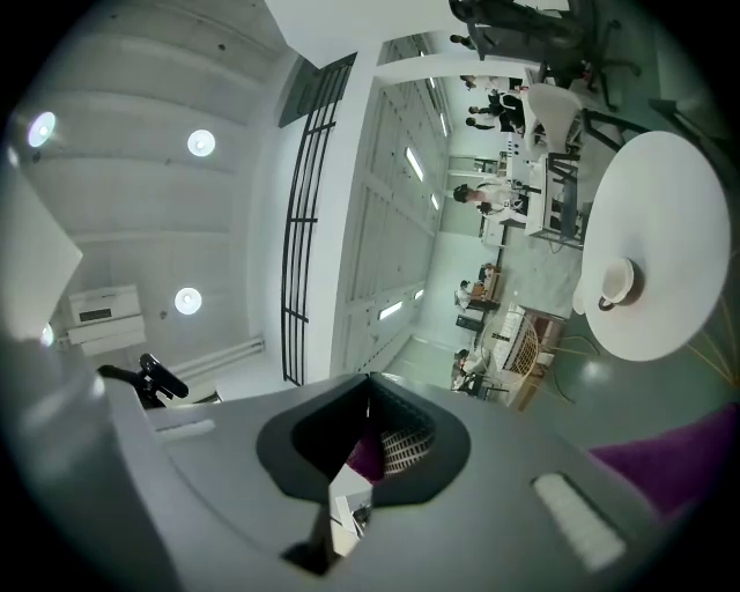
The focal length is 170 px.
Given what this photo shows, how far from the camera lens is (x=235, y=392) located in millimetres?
2215

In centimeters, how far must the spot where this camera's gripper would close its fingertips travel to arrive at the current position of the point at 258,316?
394.5

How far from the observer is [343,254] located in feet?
6.283

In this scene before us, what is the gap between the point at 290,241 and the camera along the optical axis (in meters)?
2.466

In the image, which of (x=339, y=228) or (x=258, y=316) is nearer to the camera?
(x=339, y=228)

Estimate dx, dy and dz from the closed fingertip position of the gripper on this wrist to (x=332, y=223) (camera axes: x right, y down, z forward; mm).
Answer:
(-382, -840, 1778)

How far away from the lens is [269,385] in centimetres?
255.6

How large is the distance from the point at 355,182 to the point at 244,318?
132.65 inches

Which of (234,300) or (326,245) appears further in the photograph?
(234,300)

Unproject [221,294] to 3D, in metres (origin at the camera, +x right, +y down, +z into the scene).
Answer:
(-2.717, 0.010, 2.744)

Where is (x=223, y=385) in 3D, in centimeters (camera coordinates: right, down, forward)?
(-237.6, 152.6, 224.6)

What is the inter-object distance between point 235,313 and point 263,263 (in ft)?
3.981

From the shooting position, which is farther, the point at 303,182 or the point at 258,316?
the point at 258,316

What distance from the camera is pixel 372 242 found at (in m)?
2.586

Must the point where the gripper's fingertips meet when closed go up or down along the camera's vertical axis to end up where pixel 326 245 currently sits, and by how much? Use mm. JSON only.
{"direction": "up", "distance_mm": 605}

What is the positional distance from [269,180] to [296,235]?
1.461 m

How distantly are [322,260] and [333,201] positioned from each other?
69.2 centimetres

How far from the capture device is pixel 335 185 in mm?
1808

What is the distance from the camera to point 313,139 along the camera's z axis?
6.744 feet

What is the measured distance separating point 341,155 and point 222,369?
385.3 cm

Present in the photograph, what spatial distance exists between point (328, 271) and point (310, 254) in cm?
51.1

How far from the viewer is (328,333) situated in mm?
2156

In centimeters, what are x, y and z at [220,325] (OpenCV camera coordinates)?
(-287.0, 62.2, 283.7)

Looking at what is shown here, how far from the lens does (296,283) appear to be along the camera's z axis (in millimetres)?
2499
